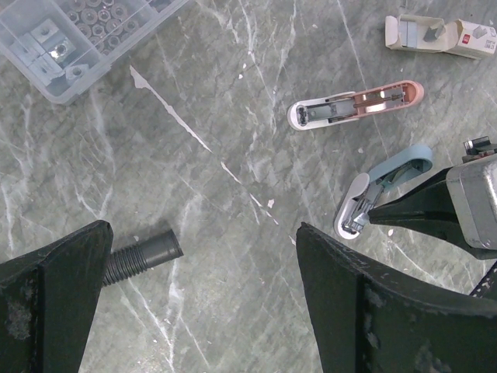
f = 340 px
Prompt: With respect to the gripper, is the white carton located at <465, 40> located on the left or on the right?
Response: Right.

Prompt: Tool tip moves 20 inches along its heading. Still short of the staples located at <410, 33> afterwards?
Response: Nope.

Prompt: After going 0.95 inches forward, am I still short of the black ribbed hose located at <147, 252>?
Response: Yep.

Prompt: Q: lateral offset of the black ribbed hose located at <147, 252> from the end effector's fingertips. Round it.
Response: Left: 2 inches.

Prompt: How far does the staples located at <410, 33> sit to either side of the jaws? Round it.
Response: Right: 8 inches.

